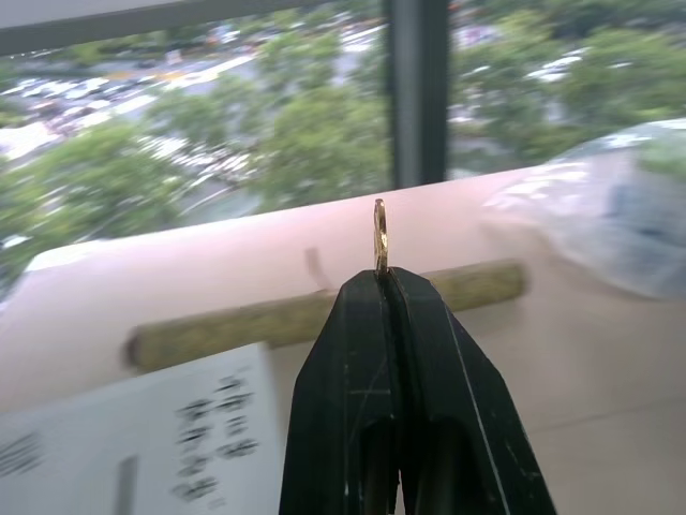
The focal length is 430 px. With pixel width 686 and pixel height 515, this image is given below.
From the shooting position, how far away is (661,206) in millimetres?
381

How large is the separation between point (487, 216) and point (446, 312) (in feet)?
1.619

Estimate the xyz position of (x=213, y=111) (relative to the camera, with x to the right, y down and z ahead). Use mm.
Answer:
(-305, -354, 1002)

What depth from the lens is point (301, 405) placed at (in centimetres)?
6.3

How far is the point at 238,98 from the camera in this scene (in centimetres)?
99.6

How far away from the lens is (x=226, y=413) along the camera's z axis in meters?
0.188

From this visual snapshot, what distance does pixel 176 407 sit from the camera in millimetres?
194

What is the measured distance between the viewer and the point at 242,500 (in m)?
0.156

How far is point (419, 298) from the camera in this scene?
8.0cm

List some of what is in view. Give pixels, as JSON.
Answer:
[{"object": "gold coin", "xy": [381, 237]}]

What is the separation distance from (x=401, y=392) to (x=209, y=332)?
1.100ft

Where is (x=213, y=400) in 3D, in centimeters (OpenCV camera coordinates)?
(-5.9, 6.5, 19.4)

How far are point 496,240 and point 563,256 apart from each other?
0.073 meters

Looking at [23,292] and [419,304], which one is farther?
[23,292]

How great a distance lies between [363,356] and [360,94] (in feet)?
3.500

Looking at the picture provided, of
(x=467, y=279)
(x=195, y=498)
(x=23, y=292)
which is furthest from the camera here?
(x=23, y=292)

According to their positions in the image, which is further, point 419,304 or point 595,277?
point 595,277

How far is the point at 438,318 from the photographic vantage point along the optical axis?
7.5 centimetres
